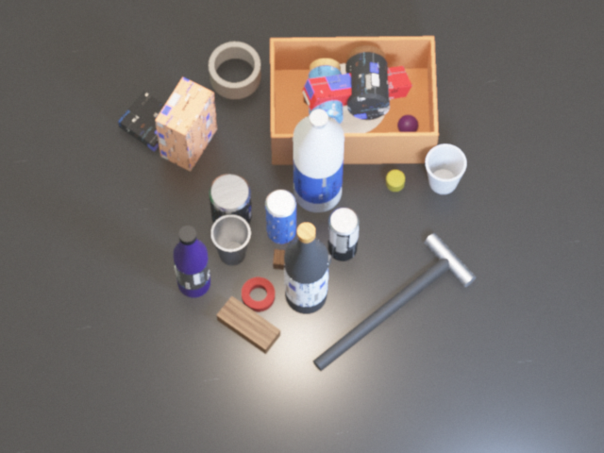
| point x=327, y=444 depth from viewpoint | 3.61 meters |
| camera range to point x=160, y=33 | 3.92 meters |
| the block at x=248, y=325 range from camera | 3.67 meters |
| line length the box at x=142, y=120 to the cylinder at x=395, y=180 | 0.48 meters |
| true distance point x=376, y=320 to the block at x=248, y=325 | 0.23 meters |
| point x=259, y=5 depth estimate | 3.95 meters |
